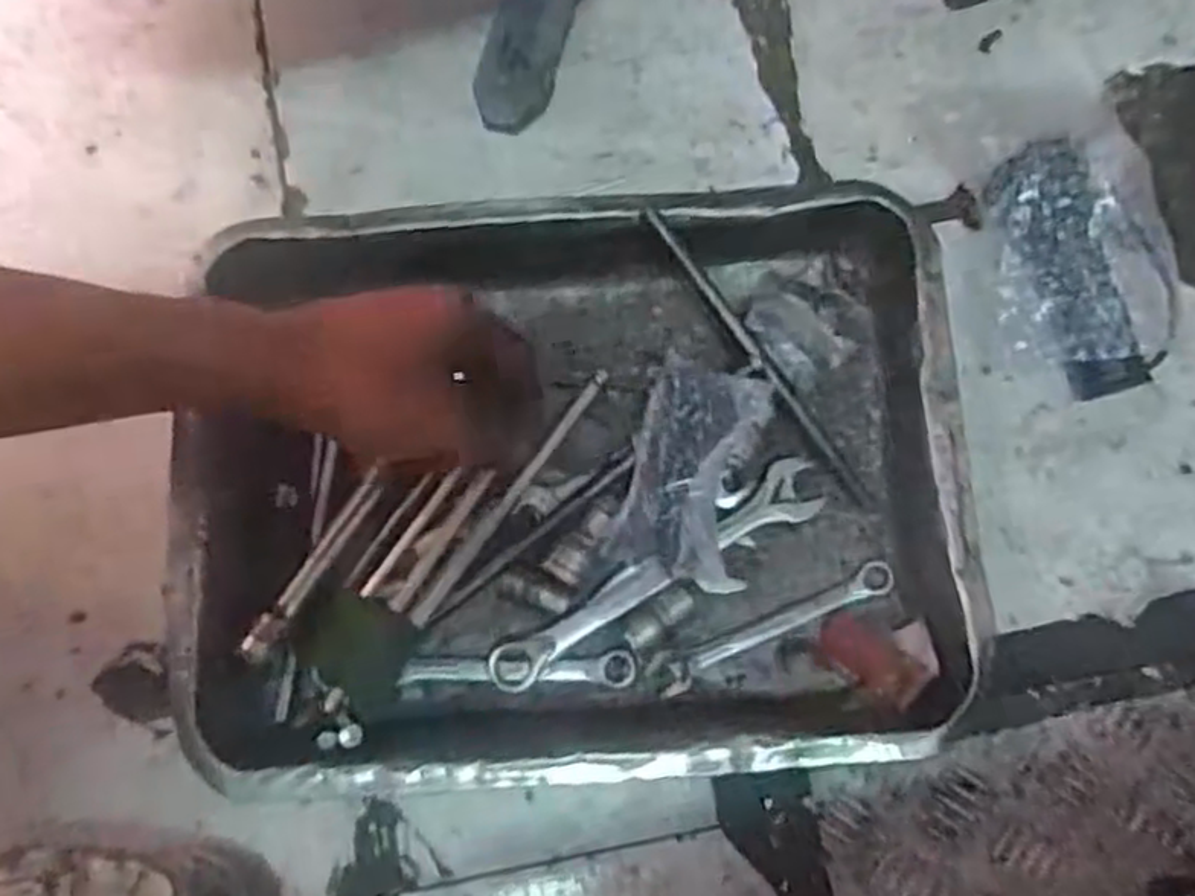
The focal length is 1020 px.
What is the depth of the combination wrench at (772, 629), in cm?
53.1
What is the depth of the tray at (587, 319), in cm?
52.7
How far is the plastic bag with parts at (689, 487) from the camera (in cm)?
52.1
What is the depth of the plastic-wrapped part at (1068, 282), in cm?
54.3
